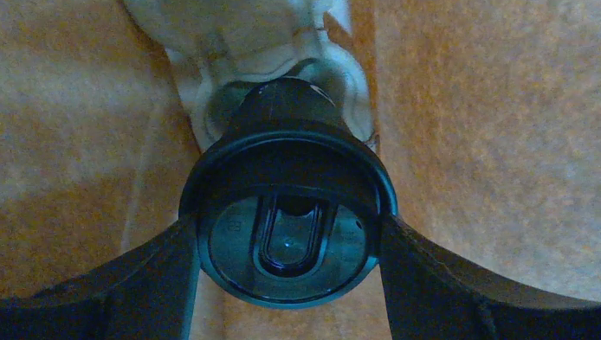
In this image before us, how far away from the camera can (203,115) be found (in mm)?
223

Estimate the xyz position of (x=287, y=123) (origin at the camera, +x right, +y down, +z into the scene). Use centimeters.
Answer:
(-0.5, -1.7, 13.5)

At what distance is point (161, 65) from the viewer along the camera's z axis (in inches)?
8.17

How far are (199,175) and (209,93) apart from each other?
0.094 meters

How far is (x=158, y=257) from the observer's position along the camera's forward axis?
0.092m

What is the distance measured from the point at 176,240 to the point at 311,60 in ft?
0.459

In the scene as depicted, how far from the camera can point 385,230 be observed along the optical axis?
0.130 m

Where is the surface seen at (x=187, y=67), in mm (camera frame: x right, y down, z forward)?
(-66, -59, 217)

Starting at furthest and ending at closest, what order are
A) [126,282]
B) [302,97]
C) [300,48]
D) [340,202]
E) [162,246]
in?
1. [300,48]
2. [302,97]
3. [340,202]
4. [162,246]
5. [126,282]

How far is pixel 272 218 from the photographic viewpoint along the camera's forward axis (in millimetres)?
134

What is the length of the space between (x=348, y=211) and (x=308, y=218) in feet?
0.051

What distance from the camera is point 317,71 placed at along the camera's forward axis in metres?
0.215

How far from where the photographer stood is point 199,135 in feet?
0.752

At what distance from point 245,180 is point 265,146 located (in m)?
0.017

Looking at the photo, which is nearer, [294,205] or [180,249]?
[180,249]

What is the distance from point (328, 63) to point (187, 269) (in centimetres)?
14.4

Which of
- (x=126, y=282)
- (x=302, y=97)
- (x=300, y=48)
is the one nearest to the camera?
(x=126, y=282)

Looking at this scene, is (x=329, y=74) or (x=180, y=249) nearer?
(x=180, y=249)

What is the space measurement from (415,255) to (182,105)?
173mm

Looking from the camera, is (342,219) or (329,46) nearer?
(342,219)

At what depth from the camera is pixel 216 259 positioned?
5.28 inches

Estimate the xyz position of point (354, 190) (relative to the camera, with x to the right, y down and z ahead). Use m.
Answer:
(0.019, 0.007, 0.128)

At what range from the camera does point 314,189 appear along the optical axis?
121 millimetres
